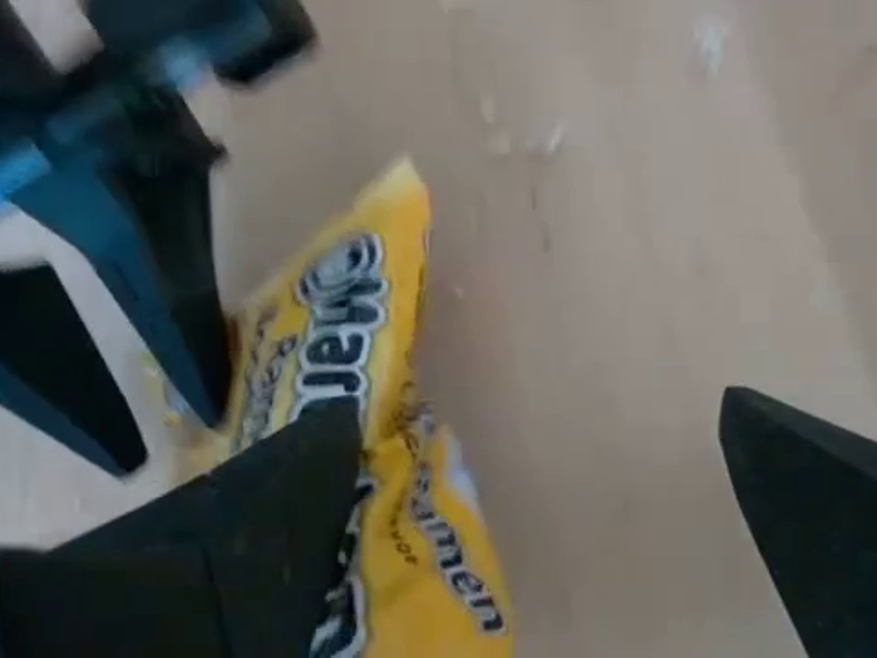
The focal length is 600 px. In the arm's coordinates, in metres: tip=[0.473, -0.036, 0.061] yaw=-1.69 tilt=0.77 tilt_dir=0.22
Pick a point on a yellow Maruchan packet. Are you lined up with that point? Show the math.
Yellow Maruchan packet: at (327, 293)
Spot straight below the gripper: (582, 470)
Offset right in the image ≈ -0.050 m
Offset up in the image ≈ 0.036 m
Image right, in the arm's axes = (cos(yaw), sin(yaw)) = (cos(-1.69), sin(-1.69)) = (-0.119, -0.993)
Image up, in the arm's axes = (-sin(yaw), cos(yaw)) = (0.993, -0.119)
Move = offset right × image right + offset up × image up = -0.050 × (-0.119, -0.993) + 0.036 × (0.993, -0.119) = (0.042, 0.045) m
New position = tip + move = (0.473, -0.036) + (0.042, 0.045) = (0.515, 0.009) m
Length of the move = √(0.042² + 0.045²) = 0.062 m
Lined up (within 0.02 m)? 0.062 ≥ 0.02, so no
